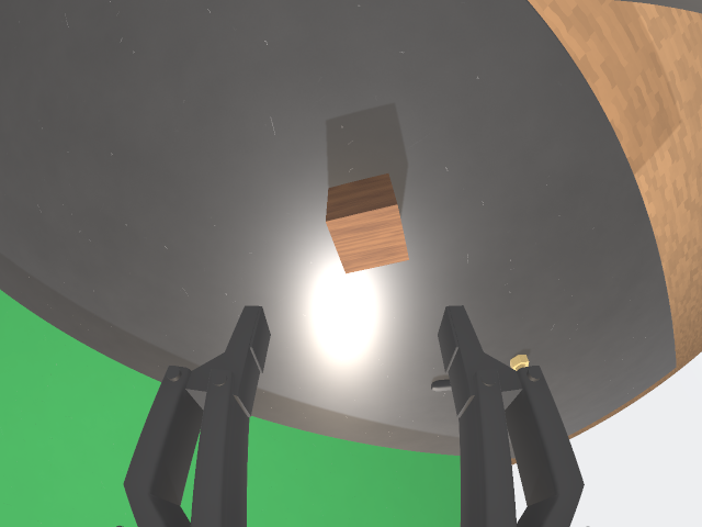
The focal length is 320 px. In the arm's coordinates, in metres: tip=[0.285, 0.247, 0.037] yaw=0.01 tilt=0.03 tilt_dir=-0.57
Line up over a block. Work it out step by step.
Block: pixel (365, 224)
Where the gripper would land: (350, 221)
Error right in the picture ≈ 0.007 m
Error up in the picture ≈ -0.002 m
Picture right, in the arm's axes = (cos(yaw), sin(yaw)) = (cos(0.01), sin(0.01)) = (1.000, 0.010)
Picture up, in the arm's axes = (-sin(yaw), cos(yaw)) = (-0.010, 1.000)
Move = error right * picture right + error up * picture up = 0.007 * (1.000, 0.010) + (-0.002) * (-0.010, 1.000) = (0.007, -0.002) m
Goal = tip + move = (0.285, 0.247) + (0.007, -0.002) = (0.292, 0.245) m
Distance to move = sqrt(0.007^2 + (-0.002)^2) = 0.007 m
Lined up to begin with (within 0.02 m)? 0.007 < 0.02, so yes
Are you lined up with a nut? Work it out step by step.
Nut: pixel (519, 361)
Where the gripper would land: (350, 221)
Error right in the picture ≈ 0.181 m
Error up in the picture ≈ -0.195 m
Picture right, in the arm's axes = (cos(yaw), sin(yaw)) = (cos(0.01), sin(0.01)) = (1.000, 0.010)
Picture up, in the arm's axes = (-sin(yaw), cos(yaw)) = (-0.010, 1.000)
Move = error right * picture right + error up * picture up = 0.181 * (1.000, 0.010) + (-0.195) * (-0.010, 1.000) = (0.183, -0.193) m
Goal = tip + move = (0.285, 0.247) + (0.183, -0.193) = (0.468, 0.054) m
Distance to move = sqrt(0.183^2 + (-0.193)^2) = 0.266 m
Lined up (within 0.02 m)? 0.266 >= 0.02, so no
